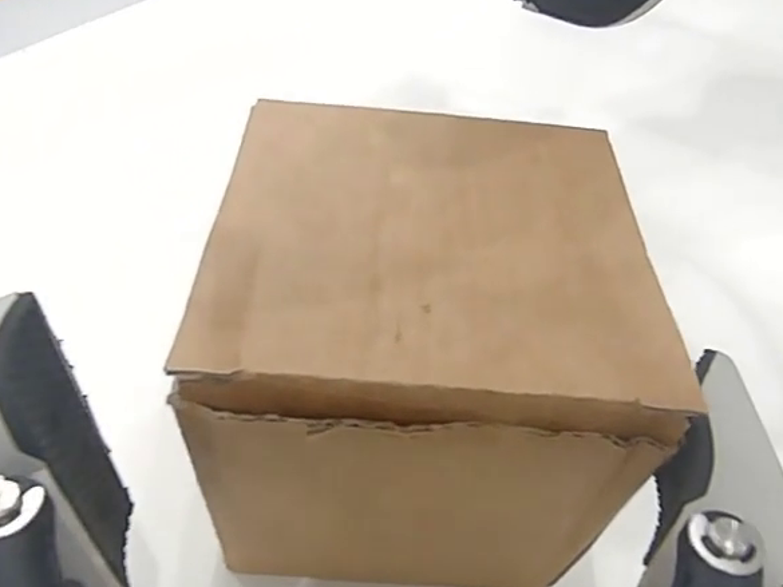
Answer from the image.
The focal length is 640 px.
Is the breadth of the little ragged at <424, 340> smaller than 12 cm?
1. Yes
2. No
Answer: 1.
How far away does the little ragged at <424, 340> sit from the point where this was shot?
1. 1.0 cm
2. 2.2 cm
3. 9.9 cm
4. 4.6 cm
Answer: 3.
